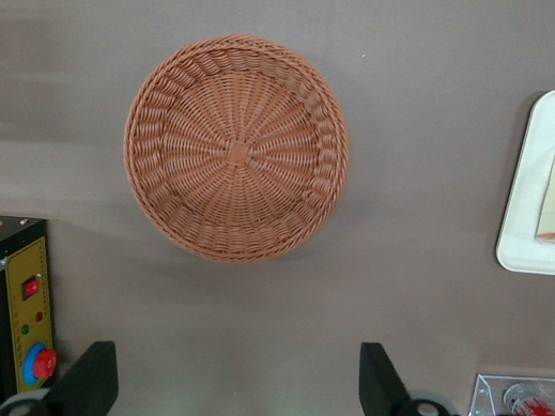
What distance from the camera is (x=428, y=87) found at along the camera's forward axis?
570 mm

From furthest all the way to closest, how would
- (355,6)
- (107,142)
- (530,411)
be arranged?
(530,411) → (107,142) → (355,6)

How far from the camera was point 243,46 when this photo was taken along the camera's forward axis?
0.50 metres

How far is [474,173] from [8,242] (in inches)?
25.09

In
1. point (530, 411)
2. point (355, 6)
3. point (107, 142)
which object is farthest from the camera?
point (530, 411)

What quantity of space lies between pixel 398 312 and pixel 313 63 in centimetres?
39.7

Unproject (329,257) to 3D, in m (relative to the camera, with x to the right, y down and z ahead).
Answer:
(0.079, 0.075, 0.630)

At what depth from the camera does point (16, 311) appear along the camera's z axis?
53.8 cm

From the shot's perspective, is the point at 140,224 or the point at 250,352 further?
the point at 250,352

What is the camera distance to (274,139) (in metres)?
0.57

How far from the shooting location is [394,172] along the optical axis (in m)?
0.60

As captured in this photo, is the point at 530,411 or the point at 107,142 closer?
the point at 107,142

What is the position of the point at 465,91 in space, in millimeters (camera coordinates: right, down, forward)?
(257, -159, 571)

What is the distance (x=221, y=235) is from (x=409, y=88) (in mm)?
330

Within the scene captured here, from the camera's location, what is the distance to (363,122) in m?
0.58

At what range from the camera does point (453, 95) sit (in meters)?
0.57

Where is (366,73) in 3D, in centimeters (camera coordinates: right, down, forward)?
(12.0, -18.2, 56.5)

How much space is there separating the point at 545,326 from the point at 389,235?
30.1 centimetres

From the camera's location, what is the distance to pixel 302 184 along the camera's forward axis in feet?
1.93

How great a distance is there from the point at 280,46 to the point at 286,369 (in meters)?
0.49

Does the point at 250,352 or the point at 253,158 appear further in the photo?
the point at 250,352

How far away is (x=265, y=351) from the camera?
669 millimetres

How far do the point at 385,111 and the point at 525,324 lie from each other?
0.41m
